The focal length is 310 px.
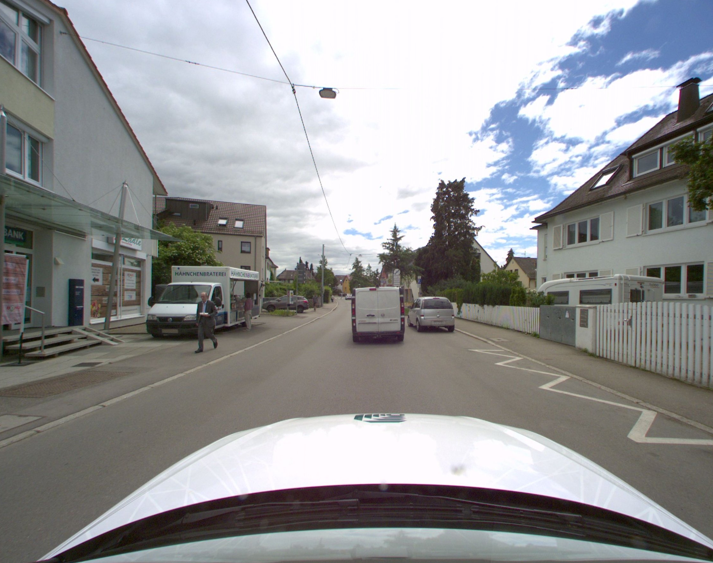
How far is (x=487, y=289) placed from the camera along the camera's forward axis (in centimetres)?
1624

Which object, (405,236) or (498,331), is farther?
(405,236)

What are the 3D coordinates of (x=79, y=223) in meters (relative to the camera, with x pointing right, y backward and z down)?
(-9.38, -11.26, -1.92)

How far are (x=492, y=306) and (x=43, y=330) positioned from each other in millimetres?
17076

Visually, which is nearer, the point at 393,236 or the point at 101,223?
the point at 101,223

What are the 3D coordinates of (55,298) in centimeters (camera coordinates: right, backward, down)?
(-920, -1010, 55)

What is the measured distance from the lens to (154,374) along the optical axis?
21.5ft

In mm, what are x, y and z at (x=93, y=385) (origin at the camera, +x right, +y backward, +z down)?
(-4606, -5681, 1816)

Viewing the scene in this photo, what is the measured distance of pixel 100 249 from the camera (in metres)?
12.4

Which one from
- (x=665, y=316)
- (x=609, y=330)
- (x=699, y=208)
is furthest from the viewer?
(x=609, y=330)

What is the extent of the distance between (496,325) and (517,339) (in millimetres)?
4851

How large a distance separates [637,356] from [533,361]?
2.24 m

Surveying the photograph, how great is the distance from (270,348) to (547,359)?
7.92 m

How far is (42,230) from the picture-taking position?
9946 mm

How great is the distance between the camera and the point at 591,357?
7653 millimetres

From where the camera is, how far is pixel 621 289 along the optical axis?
11.3 meters

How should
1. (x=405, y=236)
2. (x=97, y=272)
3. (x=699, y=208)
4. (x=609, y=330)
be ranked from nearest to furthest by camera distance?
(x=699, y=208), (x=609, y=330), (x=97, y=272), (x=405, y=236)

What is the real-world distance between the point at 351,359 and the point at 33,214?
10362 millimetres

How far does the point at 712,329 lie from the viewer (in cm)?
507

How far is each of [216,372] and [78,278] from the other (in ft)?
25.9

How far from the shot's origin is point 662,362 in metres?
6.02

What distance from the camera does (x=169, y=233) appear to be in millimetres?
25289

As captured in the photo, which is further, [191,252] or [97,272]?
[191,252]
